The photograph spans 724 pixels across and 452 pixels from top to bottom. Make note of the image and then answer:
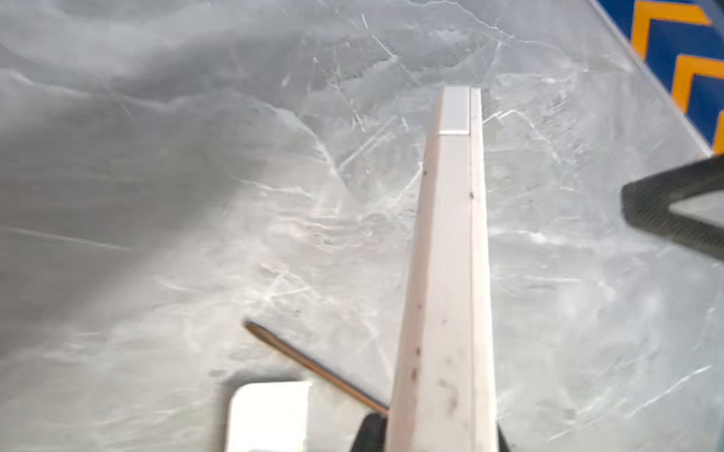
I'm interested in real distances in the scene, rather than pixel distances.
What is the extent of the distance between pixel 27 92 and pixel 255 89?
109mm

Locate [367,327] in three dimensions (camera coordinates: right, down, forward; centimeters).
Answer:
(0.5, 5.3, 28.0)

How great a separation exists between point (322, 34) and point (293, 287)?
0.551 ft

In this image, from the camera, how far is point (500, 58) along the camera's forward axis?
391mm

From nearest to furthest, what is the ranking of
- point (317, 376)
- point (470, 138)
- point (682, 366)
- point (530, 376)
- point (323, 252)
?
point (470, 138) < point (317, 376) < point (323, 252) < point (530, 376) < point (682, 366)

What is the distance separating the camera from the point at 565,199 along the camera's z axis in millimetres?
368

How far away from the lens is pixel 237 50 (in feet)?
0.99

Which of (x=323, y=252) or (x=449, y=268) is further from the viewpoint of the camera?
(x=323, y=252)

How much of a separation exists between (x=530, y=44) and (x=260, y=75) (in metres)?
0.26

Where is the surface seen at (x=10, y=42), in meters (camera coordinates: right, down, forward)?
(-0.176, -0.089, 0.259)

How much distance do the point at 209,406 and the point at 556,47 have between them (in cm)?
39.9

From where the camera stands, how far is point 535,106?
0.39 meters

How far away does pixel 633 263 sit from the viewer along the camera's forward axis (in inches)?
14.76

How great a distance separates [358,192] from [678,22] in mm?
478

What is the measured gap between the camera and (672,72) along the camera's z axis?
0.53 meters

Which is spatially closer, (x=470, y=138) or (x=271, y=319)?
(x=470, y=138)

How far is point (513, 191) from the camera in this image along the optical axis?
350mm

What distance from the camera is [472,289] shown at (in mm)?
89

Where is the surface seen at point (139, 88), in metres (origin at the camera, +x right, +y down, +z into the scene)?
(-0.120, -0.073, 0.274)

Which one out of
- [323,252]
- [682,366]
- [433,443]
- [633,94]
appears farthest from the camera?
[633,94]

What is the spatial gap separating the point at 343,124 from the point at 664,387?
1.001 feet

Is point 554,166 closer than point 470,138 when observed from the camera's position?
No

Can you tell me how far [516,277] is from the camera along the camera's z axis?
327mm
